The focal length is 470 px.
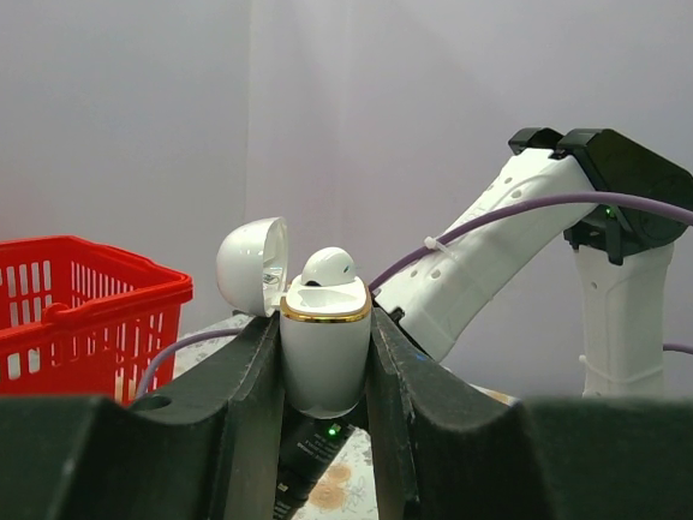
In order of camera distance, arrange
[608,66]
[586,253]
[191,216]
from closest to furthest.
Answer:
[586,253] < [608,66] < [191,216]

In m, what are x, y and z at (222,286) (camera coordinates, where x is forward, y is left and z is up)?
(0.109, 0.029, -0.006)

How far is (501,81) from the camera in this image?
75.4 centimetres

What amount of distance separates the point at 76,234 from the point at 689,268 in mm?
933

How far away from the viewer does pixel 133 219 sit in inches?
32.40

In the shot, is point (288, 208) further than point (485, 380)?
Yes

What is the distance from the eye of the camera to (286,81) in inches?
37.28

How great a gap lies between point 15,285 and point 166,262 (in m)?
0.30

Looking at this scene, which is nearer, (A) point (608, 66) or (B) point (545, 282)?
(A) point (608, 66)

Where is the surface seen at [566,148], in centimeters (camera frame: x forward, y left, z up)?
(34.4, -15.9, 8.1)

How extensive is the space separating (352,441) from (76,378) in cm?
36.4

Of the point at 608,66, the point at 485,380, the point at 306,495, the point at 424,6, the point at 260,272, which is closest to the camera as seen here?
the point at 260,272

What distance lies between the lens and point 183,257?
936 millimetres

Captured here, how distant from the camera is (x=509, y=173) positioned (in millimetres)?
373

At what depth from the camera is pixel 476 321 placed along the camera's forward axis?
2.769 feet

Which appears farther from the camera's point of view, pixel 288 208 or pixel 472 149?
pixel 288 208

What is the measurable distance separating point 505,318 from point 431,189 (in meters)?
0.26

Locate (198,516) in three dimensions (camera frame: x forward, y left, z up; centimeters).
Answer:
(6.1, 1.9, -3.4)

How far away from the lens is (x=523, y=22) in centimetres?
72.3

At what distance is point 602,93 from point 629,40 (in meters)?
0.07

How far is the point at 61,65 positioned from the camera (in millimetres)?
671

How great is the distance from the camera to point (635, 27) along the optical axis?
0.66 m

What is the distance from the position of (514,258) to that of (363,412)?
0.16 m
